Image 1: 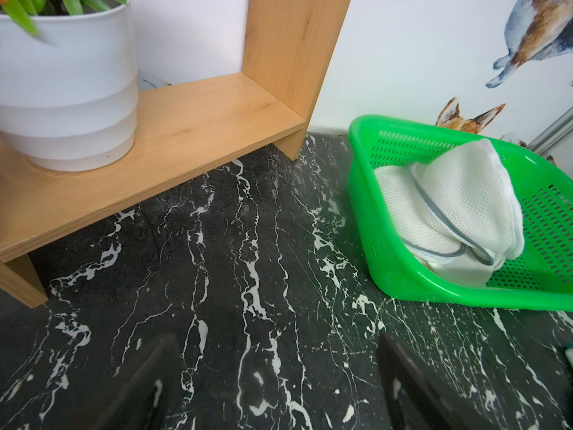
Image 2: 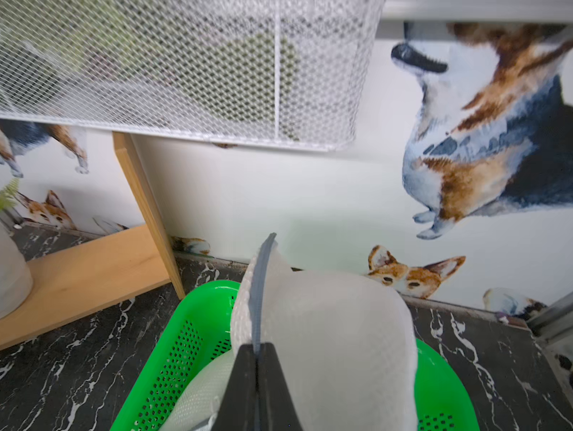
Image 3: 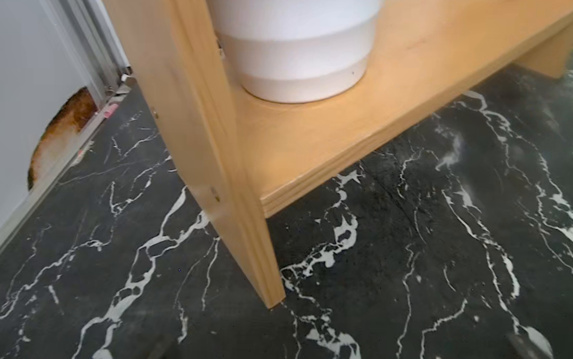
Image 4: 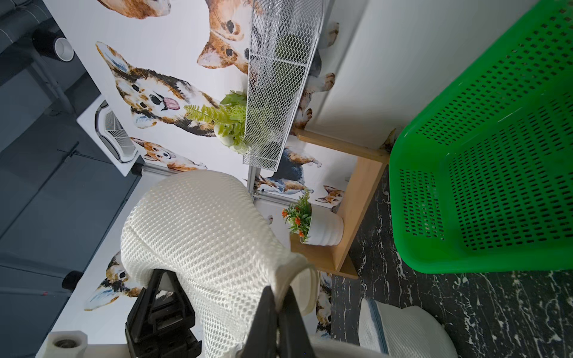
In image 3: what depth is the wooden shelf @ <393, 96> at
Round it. 21 cm
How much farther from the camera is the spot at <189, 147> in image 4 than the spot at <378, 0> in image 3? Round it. 63 cm
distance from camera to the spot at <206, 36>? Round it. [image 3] 11 cm
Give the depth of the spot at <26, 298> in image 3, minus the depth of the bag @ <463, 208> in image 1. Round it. -5 cm
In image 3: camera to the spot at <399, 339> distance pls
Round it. 18 cm
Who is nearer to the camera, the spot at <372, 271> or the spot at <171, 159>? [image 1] The spot at <171, 159>
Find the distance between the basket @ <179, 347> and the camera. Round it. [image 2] 33 cm
